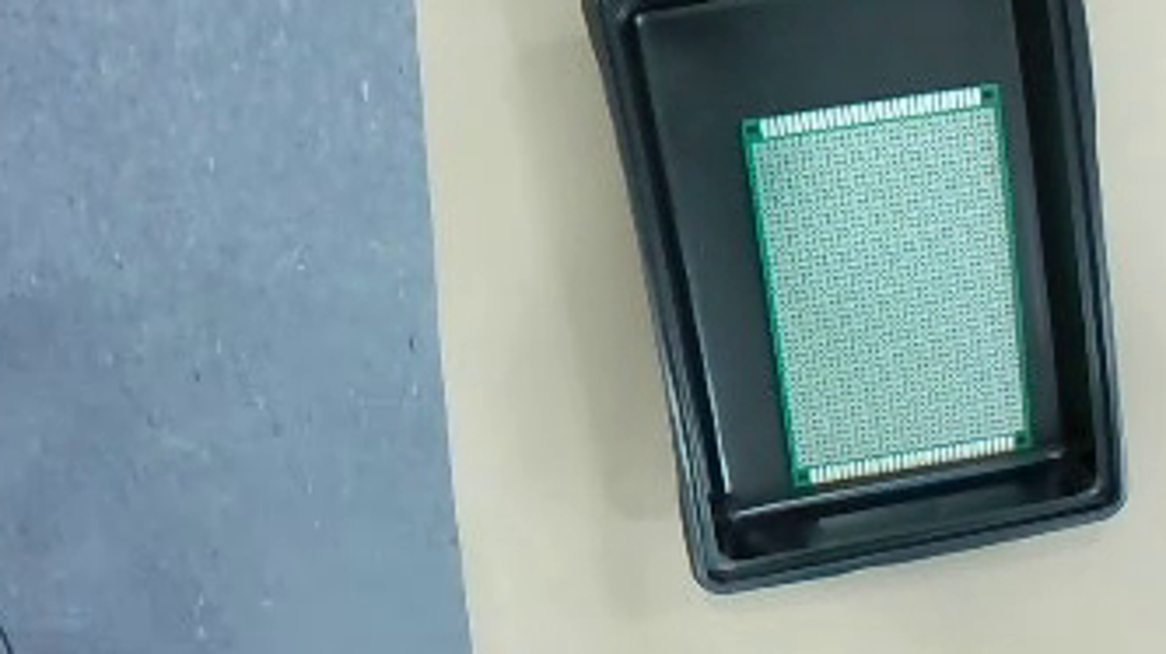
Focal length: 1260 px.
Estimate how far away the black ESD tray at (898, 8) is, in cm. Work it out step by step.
Actual span ≈ 13.3 cm
Edges: (648, 282), (1097, 207)
Span in the image = √((1097 − 648)² + (282 − 207)²) = 455 px
Distance from the camera = focal length × actual span ÷ span in the image = 1260 × 13.3 ÷ 455 = 36.8 cm
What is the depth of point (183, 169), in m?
1.281
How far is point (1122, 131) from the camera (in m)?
0.373
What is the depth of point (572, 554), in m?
0.416
